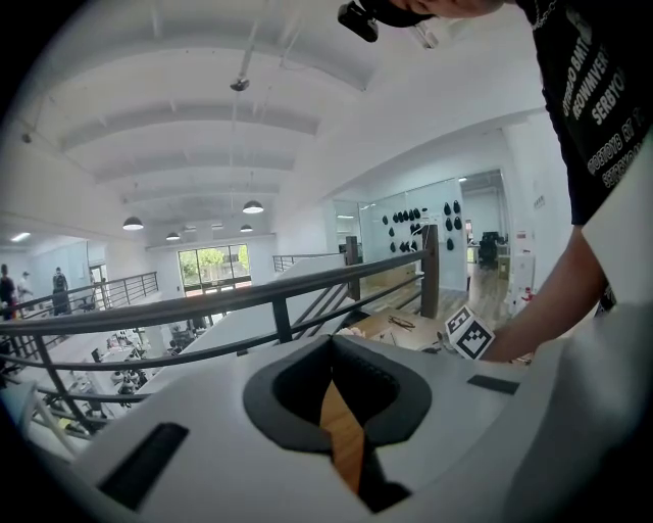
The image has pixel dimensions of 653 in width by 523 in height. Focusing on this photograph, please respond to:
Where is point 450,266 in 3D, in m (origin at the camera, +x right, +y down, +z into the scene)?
(2.680, 0.134, 2.877)

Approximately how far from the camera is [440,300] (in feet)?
8.147

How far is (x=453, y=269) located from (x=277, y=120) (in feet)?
15.689

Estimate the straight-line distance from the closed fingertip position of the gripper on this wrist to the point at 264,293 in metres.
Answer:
0.550

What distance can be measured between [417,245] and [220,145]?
17.341 feet

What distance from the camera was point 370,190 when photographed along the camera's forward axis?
4039 mm

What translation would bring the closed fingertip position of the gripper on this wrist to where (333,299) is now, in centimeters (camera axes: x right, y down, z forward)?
(7.4, 61.5, 243.0)

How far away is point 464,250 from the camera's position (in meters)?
2.577

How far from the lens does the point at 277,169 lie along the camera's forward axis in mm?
3902

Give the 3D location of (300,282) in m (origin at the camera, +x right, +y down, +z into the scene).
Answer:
(-0.123, 0.100, 0.675)

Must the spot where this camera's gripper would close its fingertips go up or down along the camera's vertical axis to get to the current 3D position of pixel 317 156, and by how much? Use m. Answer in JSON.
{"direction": "up", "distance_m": 2.327}

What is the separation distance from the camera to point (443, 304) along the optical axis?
230.0 cm

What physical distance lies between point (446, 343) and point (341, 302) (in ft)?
8.319

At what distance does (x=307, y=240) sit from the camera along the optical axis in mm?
4360

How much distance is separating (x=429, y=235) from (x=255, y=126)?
3.668 m

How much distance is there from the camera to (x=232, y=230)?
540.6 centimetres

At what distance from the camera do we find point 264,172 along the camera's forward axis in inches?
165.75

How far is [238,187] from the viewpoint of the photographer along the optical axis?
4.535 metres

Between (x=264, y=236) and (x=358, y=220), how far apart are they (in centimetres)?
400.0

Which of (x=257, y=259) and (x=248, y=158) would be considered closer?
(x=248, y=158)

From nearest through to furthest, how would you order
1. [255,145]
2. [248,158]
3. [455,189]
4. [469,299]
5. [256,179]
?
[469,299]
[455,189]
[255,145]
[248,158]
[256,179]

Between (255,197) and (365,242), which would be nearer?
(365,242)

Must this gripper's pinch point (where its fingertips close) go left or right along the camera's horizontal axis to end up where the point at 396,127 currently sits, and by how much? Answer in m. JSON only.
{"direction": "right", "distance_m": 0.867}

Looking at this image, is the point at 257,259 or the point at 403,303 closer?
the point at 403,303

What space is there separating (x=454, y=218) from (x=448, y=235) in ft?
1.286

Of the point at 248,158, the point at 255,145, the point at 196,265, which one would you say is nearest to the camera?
the point at 255,145

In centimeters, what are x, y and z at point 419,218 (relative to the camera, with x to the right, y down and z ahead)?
(217.6, -99.7, 329.8)
